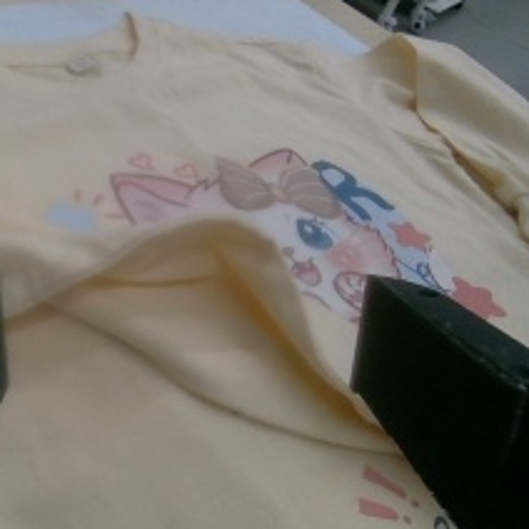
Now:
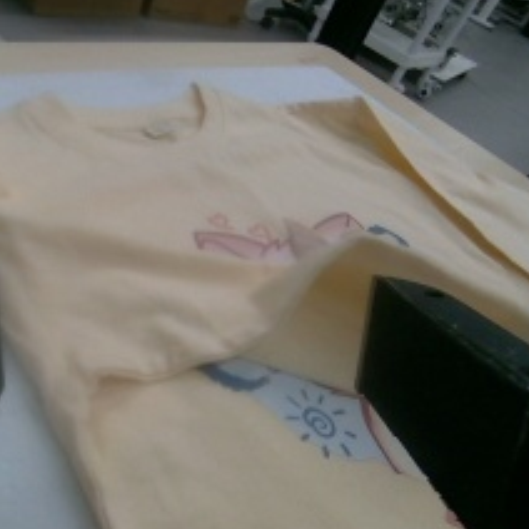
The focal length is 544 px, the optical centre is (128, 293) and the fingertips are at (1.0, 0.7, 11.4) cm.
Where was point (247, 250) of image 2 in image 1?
[170, 192]
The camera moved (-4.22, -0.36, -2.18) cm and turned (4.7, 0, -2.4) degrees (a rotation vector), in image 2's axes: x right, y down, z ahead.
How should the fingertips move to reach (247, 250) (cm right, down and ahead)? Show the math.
Match in image 1: (170, 192)
Lens distortion: small
With the camera's turn undone = (170, 192) rotated by (-4.7, 0, 2.4) degrees = (173, 239)
Disparity in x = 173 − 247 = -74 px
Pixels from centre = 173 − 128 = 45 px
Depth = (focal length × move right − pixels from centre × move ahead) / disparity = (544 × (-4.22) − 45 × (-2.18)) / (-74) = (-2295.68 − (-98.1)) / (-74) = -2197.58 / (-74) = 29.7 cm
Right of the camera = (x − centre x) × depth / focal length = (247 − 128) × 29.7 / 544 = 6.5 cm
Down from the camera = (y − centre y) × depth / focal length = (250 − 293) × 29.7 / 544 = -2.3 cm
From the fingertips = (right, down, depth) − fingertips = (6.5, -2.3, 29.7) − (1.0, 0.7, 11.4) = (5.5, -3.0, 18.3) cm
Is that point where the fingertips would close? no
